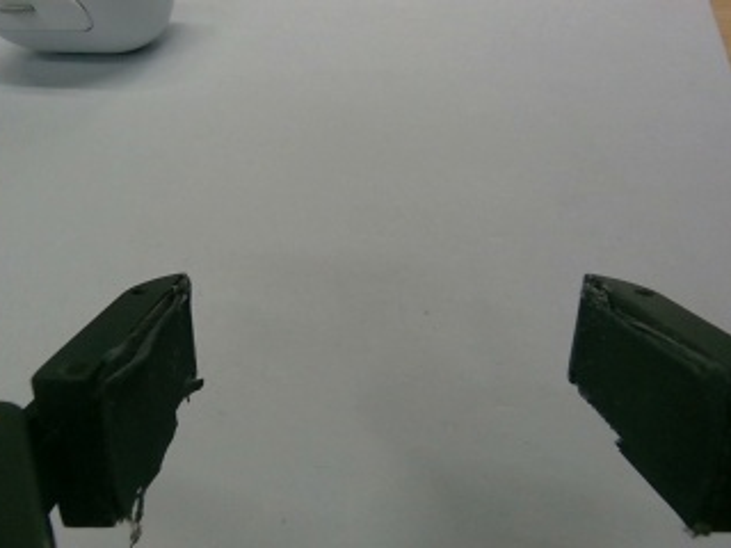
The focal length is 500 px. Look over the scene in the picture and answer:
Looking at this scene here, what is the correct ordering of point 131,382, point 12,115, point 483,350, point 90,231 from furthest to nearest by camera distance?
point 12,115
point 90,231
point 483,350
point 131,382

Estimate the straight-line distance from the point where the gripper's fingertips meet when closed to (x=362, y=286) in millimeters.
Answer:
75

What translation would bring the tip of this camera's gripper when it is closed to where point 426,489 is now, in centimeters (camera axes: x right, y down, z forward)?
(1.4, 5.4, 2.8)

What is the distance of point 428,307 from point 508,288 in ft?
0.10

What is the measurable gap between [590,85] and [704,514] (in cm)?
24.3

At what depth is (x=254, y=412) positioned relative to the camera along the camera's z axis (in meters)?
0.16

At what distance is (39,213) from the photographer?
0.22 metres

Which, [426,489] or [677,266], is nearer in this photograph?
[426,489]

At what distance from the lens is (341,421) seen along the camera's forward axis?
154 millimetres

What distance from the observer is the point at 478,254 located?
0.19 metres

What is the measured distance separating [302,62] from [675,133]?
0.20m

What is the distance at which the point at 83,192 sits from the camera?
23.1cm

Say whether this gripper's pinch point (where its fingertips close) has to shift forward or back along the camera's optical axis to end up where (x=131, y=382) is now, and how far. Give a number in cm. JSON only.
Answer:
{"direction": "back", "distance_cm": 4.4}

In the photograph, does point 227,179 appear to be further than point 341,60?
No

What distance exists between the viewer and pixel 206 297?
186 millimetres

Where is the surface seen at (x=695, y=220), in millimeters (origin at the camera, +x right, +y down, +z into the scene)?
(129, -21, 199)

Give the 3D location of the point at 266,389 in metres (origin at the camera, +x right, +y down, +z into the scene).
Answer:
(-0.033, 0.038, 0.162)

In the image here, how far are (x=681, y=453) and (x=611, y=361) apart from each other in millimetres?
18

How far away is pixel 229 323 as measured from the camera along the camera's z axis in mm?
179

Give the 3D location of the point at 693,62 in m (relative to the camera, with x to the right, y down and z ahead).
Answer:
(0.174, -0.112, 0.272)

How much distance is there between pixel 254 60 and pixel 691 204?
0.809ft

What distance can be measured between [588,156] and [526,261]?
7.2 cm

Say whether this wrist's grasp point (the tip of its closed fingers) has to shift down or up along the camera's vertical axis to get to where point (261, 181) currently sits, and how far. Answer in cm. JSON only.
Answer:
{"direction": "up", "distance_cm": 4.9}

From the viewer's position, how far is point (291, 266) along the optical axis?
195 millimetres

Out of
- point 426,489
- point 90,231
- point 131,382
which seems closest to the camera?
point 131,382

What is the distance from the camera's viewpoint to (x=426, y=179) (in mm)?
225

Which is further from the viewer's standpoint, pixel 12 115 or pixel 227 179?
pixel 12 115
